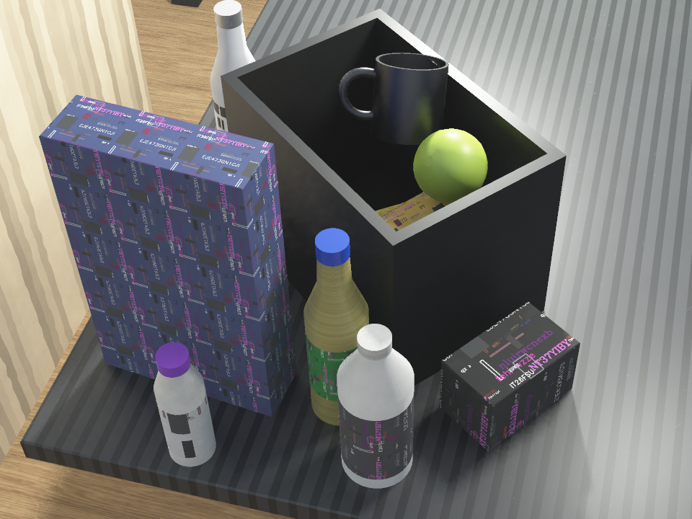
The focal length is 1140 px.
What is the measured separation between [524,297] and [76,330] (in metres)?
1.08

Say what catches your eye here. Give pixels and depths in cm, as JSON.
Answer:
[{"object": "mug", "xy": [401, 96], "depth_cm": 112.8}]

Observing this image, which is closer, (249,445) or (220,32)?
(249,445)

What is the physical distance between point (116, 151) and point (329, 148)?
1.315 ft

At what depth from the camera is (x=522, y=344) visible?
3.608ft

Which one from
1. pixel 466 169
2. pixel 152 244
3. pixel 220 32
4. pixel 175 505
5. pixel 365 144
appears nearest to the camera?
pixel 152 244

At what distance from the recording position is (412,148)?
1.29 m

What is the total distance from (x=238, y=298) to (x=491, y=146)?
1.020ft

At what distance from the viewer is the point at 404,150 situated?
131.0 cm

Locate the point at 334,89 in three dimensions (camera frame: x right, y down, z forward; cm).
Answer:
(-1.3, -18.8, 125.8)

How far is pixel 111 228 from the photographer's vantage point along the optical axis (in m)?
1.02

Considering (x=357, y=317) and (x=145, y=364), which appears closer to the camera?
(x=357, y=317)

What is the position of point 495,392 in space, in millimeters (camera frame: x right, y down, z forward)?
(139, 124, 1061)

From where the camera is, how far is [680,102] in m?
1.46

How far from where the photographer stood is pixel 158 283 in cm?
105.4

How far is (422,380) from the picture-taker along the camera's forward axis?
116.5 cm

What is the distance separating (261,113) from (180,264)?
192mm

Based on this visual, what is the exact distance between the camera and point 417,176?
1.11 metres
